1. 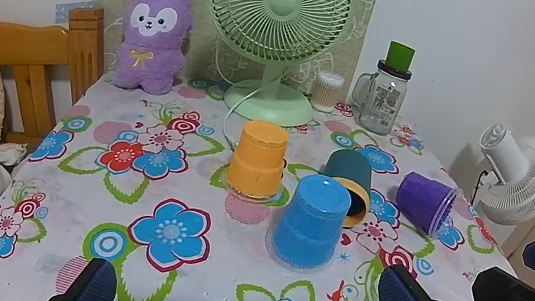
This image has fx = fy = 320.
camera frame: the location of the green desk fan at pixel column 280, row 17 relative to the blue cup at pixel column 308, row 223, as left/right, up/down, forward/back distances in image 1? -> 0.3 inches to the left, then 10.3 inches up, then 5.1 inches forward
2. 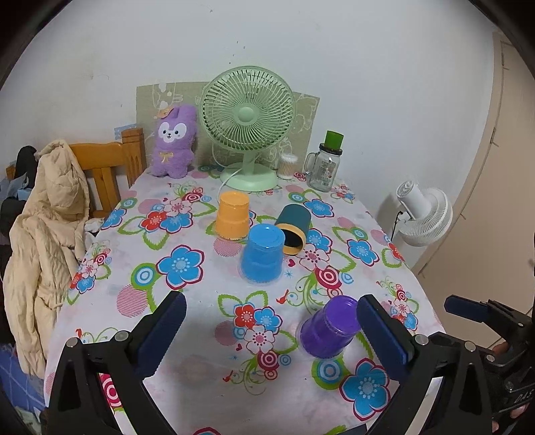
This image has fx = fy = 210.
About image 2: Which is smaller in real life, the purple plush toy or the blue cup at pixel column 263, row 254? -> the blue cup
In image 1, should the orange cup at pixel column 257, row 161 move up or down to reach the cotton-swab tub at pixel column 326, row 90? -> up
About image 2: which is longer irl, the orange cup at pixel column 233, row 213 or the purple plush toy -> the purple plush toy
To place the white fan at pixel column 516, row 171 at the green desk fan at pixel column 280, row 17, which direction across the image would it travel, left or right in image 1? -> left
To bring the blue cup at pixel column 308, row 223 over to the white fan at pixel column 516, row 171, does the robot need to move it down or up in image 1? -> up
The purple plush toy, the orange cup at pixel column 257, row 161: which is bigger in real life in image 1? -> the purple plush toy
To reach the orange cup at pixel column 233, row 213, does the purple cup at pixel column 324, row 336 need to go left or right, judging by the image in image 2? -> left
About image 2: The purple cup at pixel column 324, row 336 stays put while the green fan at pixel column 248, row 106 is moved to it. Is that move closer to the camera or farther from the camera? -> closer
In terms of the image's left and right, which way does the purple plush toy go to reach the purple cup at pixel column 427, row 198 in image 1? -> right
